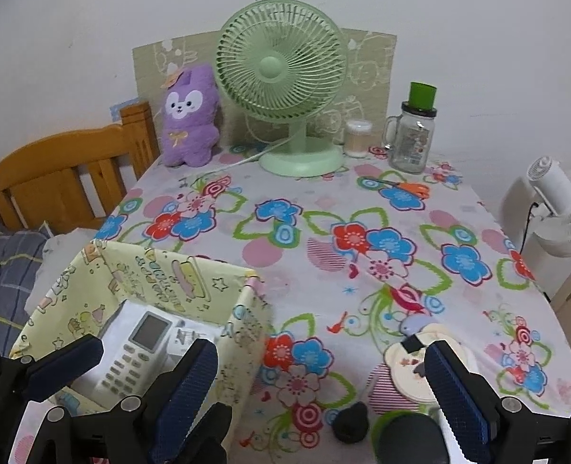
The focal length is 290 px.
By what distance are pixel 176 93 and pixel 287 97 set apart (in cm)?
28.6

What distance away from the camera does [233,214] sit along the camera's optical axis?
45.1 cm

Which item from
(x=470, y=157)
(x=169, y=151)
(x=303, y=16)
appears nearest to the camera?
(x=303, y=16)

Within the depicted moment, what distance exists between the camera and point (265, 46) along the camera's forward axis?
1.223 ft

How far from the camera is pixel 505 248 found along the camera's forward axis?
36.9cm

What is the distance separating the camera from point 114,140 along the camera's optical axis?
624mm

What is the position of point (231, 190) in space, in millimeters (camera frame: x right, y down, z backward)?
(-96, -75, -508)

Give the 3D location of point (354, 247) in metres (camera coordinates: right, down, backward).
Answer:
(0.091, 0.021, -0.380)

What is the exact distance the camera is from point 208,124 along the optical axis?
57.6 cm

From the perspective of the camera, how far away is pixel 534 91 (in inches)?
19.48

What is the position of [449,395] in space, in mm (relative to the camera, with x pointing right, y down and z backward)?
(53, 53, -74)

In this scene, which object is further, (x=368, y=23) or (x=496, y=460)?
(x=368, y=23)

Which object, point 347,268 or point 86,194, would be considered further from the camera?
point 86,194

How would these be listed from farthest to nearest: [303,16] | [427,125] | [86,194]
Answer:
[86,194], [427,125], [303,16]

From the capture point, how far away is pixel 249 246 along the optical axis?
0.388m

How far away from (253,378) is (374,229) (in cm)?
27.5

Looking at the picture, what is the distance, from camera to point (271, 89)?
41.0cm

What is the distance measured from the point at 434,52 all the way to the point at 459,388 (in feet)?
2.268

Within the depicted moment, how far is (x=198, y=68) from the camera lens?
0.553m

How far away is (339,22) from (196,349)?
0.645 meters

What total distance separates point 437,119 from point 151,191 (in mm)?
658

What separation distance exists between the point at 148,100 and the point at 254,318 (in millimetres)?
638

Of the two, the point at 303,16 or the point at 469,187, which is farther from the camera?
the point at 469,187
